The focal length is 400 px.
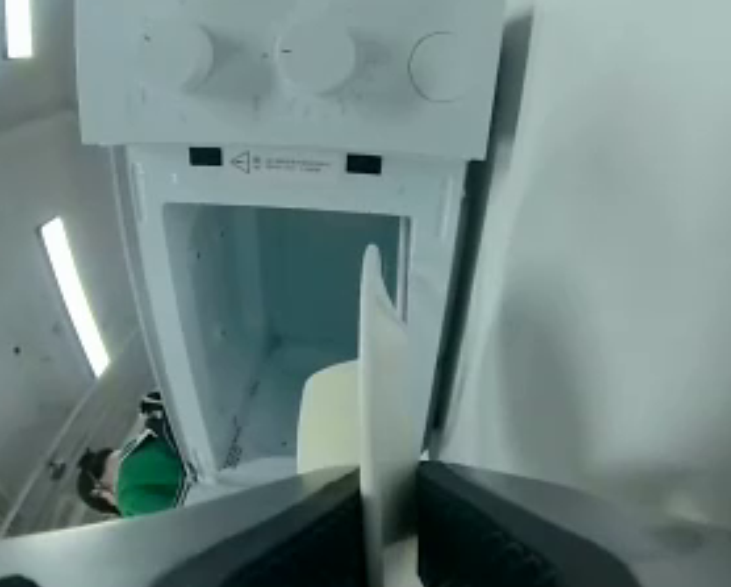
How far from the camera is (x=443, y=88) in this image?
0.616ft

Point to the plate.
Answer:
[377,382]

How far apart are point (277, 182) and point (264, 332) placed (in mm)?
357

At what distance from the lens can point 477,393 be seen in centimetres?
26.9

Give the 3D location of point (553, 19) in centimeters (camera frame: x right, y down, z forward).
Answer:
(8.7, -12.9, 15.1)

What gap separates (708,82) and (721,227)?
0.118 feet

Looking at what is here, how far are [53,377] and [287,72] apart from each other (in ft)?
13.710

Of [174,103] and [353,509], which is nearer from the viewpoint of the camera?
[353,509]

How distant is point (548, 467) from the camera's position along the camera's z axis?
15.5 cm

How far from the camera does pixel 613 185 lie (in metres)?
0.113

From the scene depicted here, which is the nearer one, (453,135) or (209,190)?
(453,135)

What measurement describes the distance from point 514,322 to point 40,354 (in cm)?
408.3

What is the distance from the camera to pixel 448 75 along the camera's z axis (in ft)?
0.604

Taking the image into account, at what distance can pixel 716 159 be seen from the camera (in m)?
0.068

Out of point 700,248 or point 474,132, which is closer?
point 700,248

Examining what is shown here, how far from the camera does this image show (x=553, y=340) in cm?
16.0

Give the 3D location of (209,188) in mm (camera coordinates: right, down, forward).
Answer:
(-104, -69, 251)

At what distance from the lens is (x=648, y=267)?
9.7 cm
